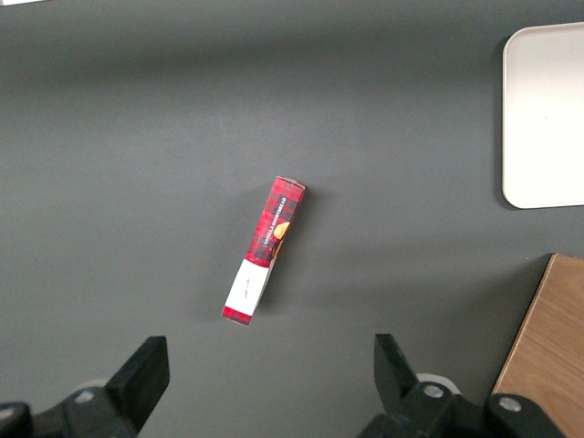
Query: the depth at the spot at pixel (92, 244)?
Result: The camera is 57 centimeters from the spot at pixel (92, 244).
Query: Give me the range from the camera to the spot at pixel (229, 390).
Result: 59 centimeters or so.
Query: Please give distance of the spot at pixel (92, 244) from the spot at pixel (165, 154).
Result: I'd say 19 centimeters.
